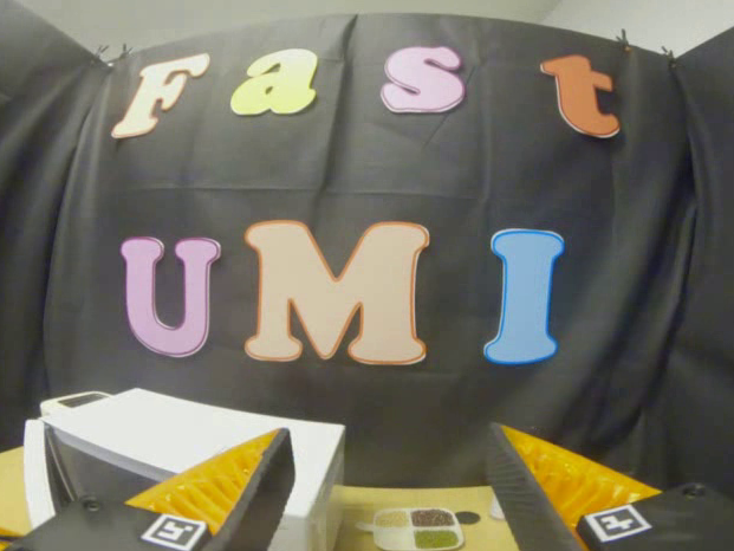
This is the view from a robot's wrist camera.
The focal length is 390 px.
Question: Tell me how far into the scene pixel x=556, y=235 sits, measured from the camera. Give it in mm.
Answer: 693

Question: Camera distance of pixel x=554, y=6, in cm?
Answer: 116.3

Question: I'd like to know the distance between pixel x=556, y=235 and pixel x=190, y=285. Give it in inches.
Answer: 30.8

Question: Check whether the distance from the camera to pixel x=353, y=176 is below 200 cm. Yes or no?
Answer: Yes

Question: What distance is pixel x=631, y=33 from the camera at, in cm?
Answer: 64.0

